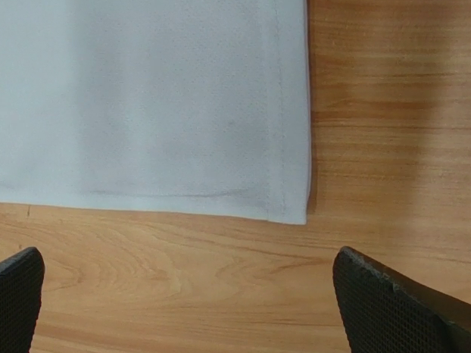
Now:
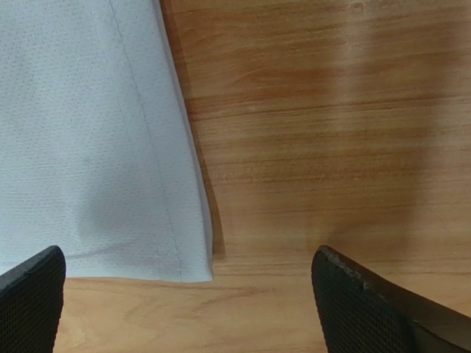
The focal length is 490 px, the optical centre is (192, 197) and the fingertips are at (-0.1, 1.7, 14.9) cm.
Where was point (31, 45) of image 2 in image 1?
[213, 38]
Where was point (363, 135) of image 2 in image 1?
[414, 150]
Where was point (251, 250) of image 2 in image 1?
[324, 227]
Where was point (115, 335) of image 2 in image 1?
[205, 288]
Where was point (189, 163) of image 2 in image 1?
[305, 134]
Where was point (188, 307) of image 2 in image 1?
[268, 270]
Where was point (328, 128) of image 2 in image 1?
[390, 142]
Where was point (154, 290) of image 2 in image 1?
[245, 252]
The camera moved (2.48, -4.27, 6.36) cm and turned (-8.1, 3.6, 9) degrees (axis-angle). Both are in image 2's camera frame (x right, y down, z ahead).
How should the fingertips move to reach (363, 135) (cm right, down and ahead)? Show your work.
In image 1: (414, 150)
Lens distortion: small
Without the rotation = (414, 150) rotated by (8.1, -3.6, -9) degrees = (368, 49)
Shift in y = 49 − 135 = -86 px
Pixels from centre = 49 − 197 = -148 px
Depth = (focal length × move down − pixels from centre × move ahead) / shift = (490 × (-4.27) − (-148) × 6.36) / (-86) = (-2092.3 − (-941.28)) / (-86) = -1151.02 / (-86) = 13.4 cm
Right of the camera = (x − centre x) × depth / focal length = (363 − 192) × 13.4 / 490 = 4.7 cm
Down from the camera = (y − centre y) × depth / focal length = (135 − 197) × 13.4 / 490 = -1.7 cm
Offset = (right, down, depth) − fingertips = (4.7, -1.7, 13.4) − (-0.1, 1.7, 14.9) = (4.8, -3.4, -1.5) cm
Between the fingers? no
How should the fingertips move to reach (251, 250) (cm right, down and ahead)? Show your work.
In image 1: (324, 227)
Lens distortion: small
Without the rotation = (324, 227) rotated by (8.1, -3.6, -9) degrees = (290, 139)
Shift in y = 139 − 250 = -111 px
Pixels from centre = 139 − 197 = -58 px
Depth = (focal length × move down − pixels from centre × move ahead) / shift = (490 × (-4.27) − (-58) × 6.36) / (-111) = (-2092.3 − (-368.88)) / (-111) = -1723.42 / (-111) = 15.5 cm
Right of the camera = (x − centre x) × depth / focal length = (251 − 192) × 15.5 / 490 = 1.9 cm
Down from the camera = (y − centre y) × depth / focal length = (250 − 197) × 15.5 / 490 = 1.7 cm
Offset = (right, down, depth) − fingertips = (1.9, 1.7, 15.5) − (-0.1, 1.7, 14.9) = (2.0, 0.0, 0.6) cm
Between the fingers? yes
